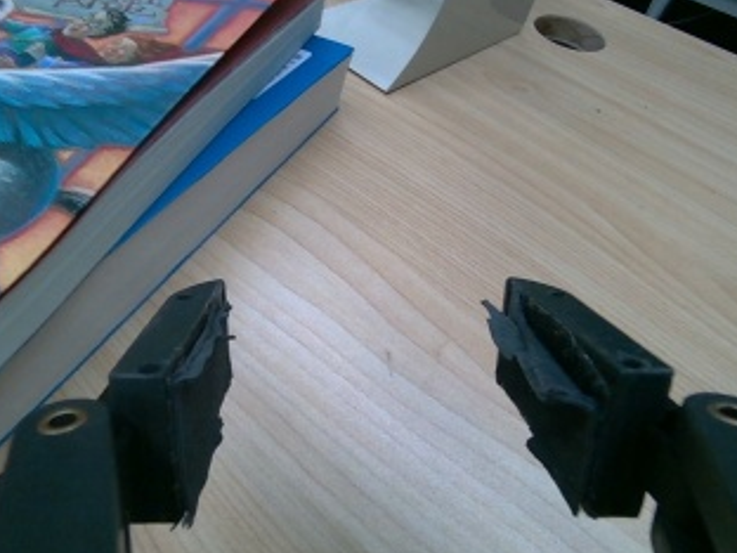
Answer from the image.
<question>Is point (549,57) nearer to the camera than point (105,50), or the other way round? Answer in JSON.</question>
<answer>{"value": "point (105,50)"}</answer>
<question>Taking point (308,93) as the closer one, how much farther is point (438,50)? Answer in centimetres. Answer in JSON.</question>
<answer>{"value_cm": 7.4}</answer>
<question>Report the depth value at point (76,150). Answer in centimetres. Answer in JSON.</question>
<answer>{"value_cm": 13.1}</answer>
<question>Tell me the distance from the viewpoint to point (676,362). Answer in centimetres. Answer in JSON.</question>
<answer>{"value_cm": 19.8}</answer>
